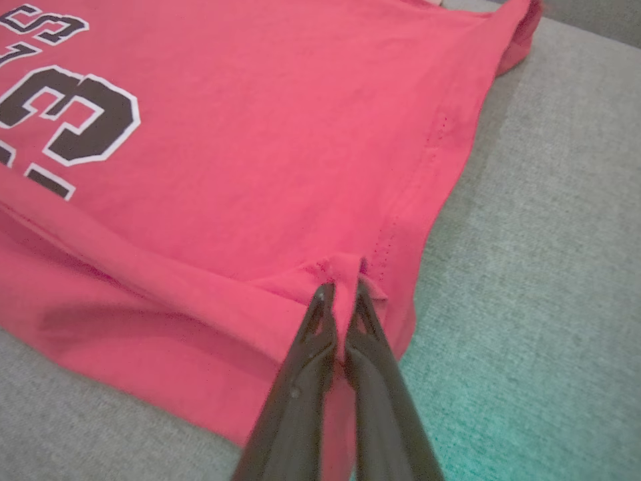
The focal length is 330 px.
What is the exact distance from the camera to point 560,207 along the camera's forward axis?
4.99 inches

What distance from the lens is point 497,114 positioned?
15.0 cm

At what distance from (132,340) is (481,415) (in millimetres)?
120

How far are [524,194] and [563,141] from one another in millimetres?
37

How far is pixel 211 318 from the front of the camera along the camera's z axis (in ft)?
0.337

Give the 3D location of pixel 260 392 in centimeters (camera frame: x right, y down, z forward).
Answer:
(-2.0, 4.9, 10.4)

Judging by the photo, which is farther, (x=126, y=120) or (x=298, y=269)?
(x=126, y=120)

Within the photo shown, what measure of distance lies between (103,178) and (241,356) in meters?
0.096

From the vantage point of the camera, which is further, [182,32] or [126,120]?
[182,32]

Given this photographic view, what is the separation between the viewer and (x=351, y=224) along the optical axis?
12.1 cm

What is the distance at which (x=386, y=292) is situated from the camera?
104 millimetres

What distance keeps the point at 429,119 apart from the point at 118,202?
0.127 metres

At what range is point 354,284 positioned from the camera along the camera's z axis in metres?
0.095

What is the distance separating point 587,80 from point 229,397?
219 mm

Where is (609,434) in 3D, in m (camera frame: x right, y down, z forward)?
(0.093, 0.062, 0.093)

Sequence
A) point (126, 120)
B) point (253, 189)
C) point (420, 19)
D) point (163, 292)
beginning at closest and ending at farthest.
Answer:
point (163, 292) → point (253, 189) → point (126, 120) → point (420, 19)

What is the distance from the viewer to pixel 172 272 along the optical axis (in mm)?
112

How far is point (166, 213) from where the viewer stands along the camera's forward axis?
0.132m

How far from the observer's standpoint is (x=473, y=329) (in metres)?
0.109

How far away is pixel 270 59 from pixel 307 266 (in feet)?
0.363

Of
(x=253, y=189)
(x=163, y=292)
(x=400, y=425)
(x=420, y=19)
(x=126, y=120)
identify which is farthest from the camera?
(x=420, y=19)

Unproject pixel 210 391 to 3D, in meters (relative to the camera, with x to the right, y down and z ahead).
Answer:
(-0.036, 0.050, 0.107)

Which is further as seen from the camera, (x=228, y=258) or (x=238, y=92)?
(x=238, y=92)
